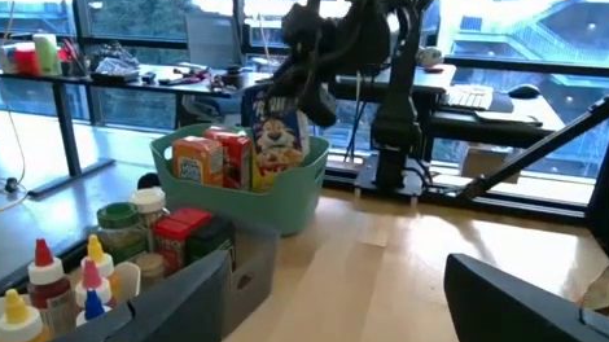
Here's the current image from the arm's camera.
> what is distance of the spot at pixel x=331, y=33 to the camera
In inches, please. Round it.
Approx. 21 in
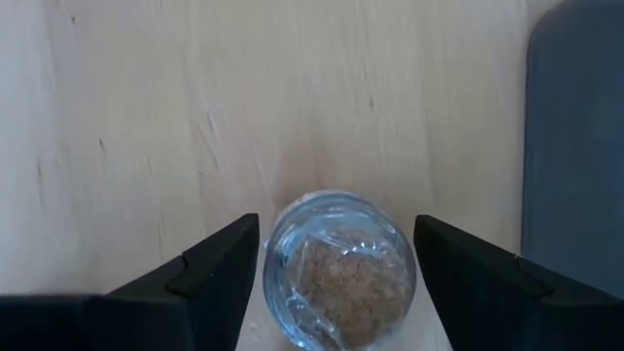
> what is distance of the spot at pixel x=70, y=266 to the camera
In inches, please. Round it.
Approx. 5 in
